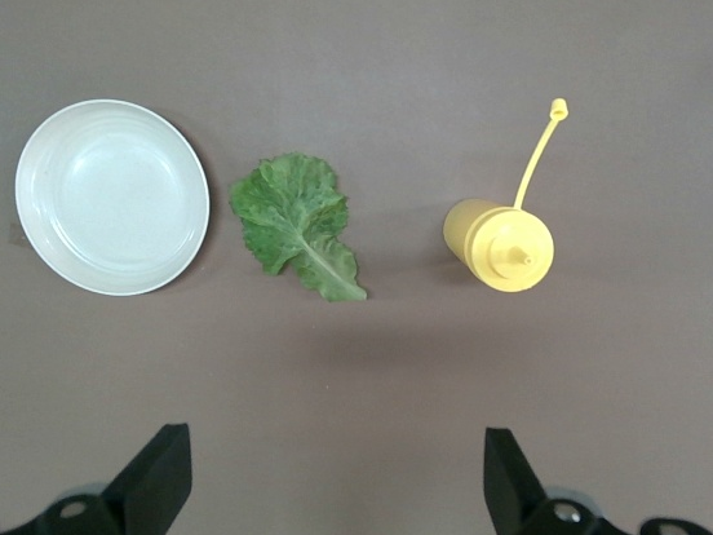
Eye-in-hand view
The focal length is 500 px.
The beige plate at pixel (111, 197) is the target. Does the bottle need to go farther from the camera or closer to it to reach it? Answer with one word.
Farther
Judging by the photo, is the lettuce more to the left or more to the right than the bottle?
Left
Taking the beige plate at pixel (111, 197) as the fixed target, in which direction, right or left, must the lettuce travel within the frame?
Left
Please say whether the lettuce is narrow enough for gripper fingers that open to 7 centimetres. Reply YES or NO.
NO
